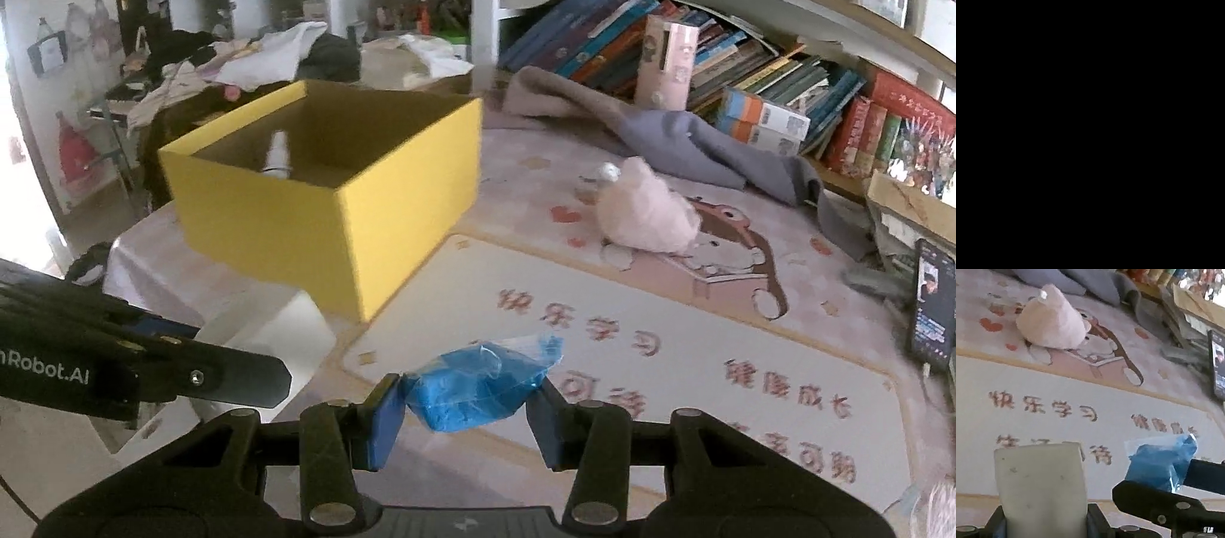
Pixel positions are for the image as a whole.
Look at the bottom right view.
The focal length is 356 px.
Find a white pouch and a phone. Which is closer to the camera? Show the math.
White pouch: at (1040, 504), depth ≈ 12.4 cm
Phone: at (1223, 365), depth ≈ 66.9 cm
Comparison: 12.4 < 66.9
Answer: white pouch
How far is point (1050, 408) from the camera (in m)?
0.412
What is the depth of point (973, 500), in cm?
28.9
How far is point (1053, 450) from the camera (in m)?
0.132
